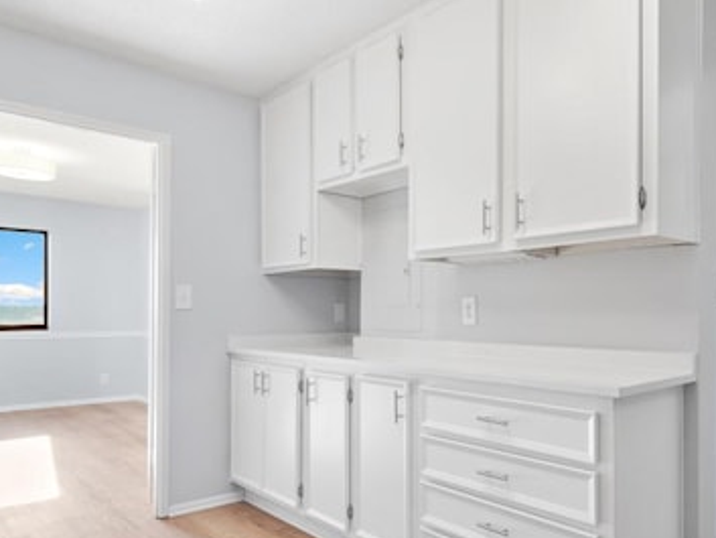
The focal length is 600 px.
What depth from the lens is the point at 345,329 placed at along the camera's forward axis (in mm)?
3947

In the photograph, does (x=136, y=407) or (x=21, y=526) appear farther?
(x=136, y=407)

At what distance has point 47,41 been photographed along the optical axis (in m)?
3.12

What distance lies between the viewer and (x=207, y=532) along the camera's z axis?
2.97 meters

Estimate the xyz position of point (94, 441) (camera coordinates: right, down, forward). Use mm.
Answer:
(-2182, 1469, 5267)

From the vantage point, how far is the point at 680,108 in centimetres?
180

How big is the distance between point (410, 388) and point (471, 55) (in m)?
1.27

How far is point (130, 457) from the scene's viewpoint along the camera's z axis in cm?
464

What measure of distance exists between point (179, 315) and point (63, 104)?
1140 mm

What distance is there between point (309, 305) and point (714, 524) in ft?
8.47

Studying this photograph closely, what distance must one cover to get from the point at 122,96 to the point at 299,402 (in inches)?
70.9

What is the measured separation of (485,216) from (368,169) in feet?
2.66

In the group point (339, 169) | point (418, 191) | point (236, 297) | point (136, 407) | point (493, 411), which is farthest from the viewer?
point (136, 407)

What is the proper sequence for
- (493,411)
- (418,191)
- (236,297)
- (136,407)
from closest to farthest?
(493,411) → (418,191) → (236,297) → (136,407)

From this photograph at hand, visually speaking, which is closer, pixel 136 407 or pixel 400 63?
pixel 400 63

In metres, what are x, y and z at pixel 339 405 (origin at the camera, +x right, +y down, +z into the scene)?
(-0.07, 0.60, 2.60)

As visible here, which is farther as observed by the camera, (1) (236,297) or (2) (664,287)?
(1) (236,297)

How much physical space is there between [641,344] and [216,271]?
2.36 meters

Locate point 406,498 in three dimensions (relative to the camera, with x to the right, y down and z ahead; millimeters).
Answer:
(189, 872, 2203)

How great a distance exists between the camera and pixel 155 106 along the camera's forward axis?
3400 millimetres

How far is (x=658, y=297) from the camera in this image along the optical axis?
1948 millimetres

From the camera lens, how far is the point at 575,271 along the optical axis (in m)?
2.22

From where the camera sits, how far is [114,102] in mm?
3283
